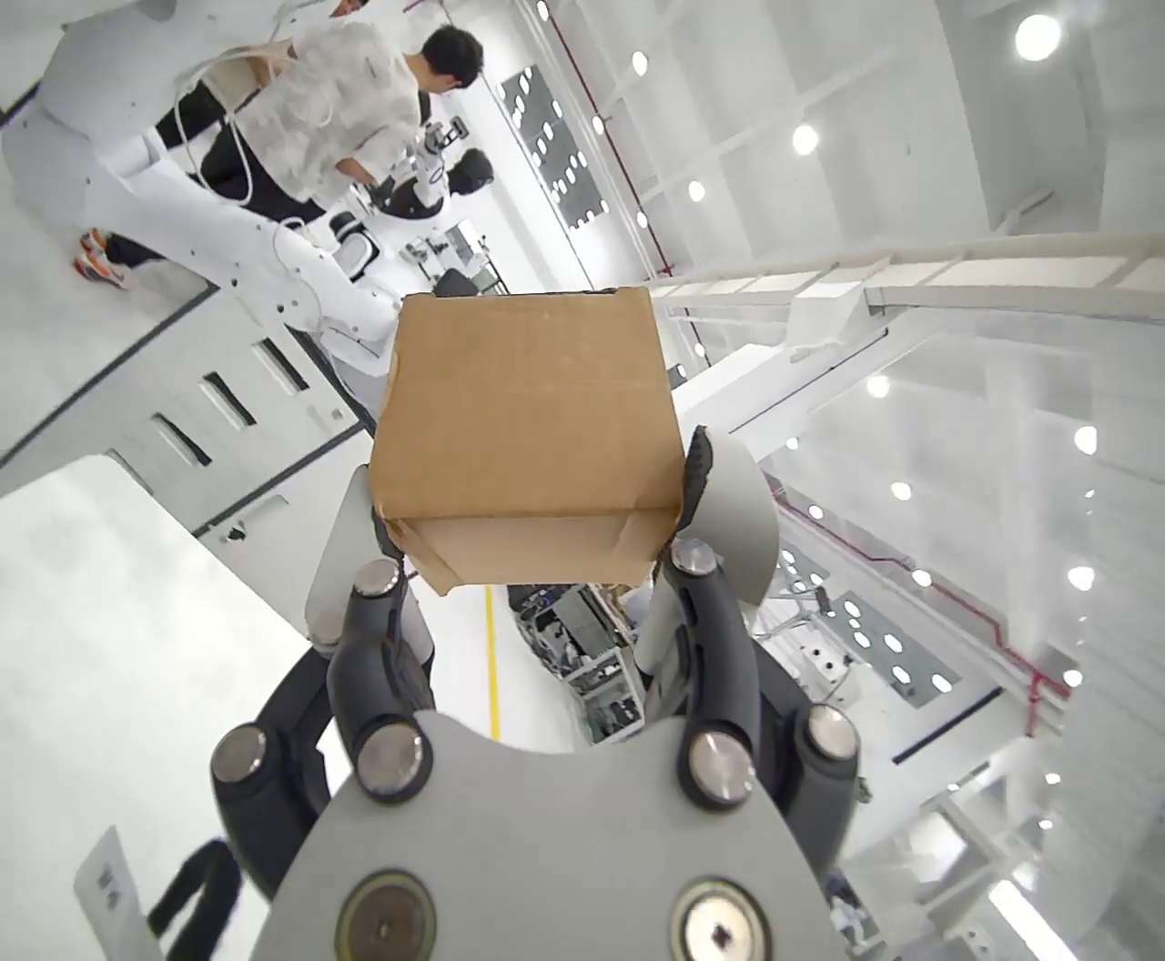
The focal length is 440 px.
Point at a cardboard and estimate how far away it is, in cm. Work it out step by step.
Location: (528, 451)
Edges: (374, 446), (679, 436)
Span in the image = sqrt((679 - 374)^2 + (446 - 436)^2) = 305 px
Physical span ≈ 7.3 cm
Depth = focal length * physical span / span in the image = 440 * 7.3 / 305 = 10.5 cm
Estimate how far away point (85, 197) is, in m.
0.36
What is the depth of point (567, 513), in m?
0.10
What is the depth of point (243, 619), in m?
0.66
